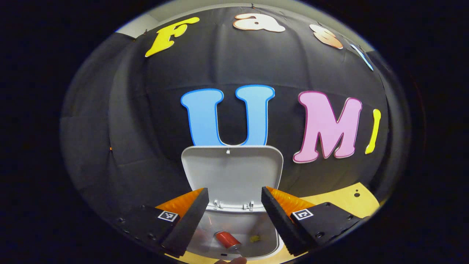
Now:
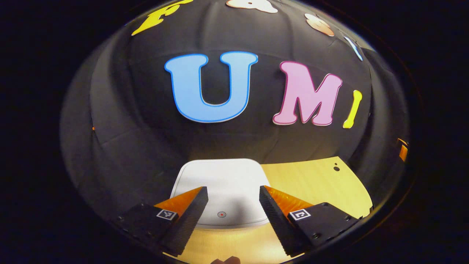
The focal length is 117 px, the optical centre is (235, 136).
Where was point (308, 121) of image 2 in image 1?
[330, 156]
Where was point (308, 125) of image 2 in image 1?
[330, 159]
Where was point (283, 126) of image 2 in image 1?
[303, 164]
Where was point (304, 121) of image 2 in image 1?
[326, 157]
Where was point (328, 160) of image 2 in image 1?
[349, 188]
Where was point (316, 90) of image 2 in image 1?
[337, 120]
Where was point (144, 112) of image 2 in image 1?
[162, 143]
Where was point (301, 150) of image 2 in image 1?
[323, 184]
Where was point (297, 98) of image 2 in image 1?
[318, 133]
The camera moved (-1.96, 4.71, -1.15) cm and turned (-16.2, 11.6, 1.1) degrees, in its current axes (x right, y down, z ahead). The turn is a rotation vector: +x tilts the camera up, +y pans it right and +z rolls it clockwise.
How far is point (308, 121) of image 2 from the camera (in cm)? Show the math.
Same point in image 1: (330, 156)
Lens distortion: too large to triangulate
Depth by eye ≈ 48.0 cm
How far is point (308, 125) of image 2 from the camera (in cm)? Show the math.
Same point in image 1: (330, 159)
Lens distortion: too large to triangulate
Depth by eye ≈ 49.4 cm
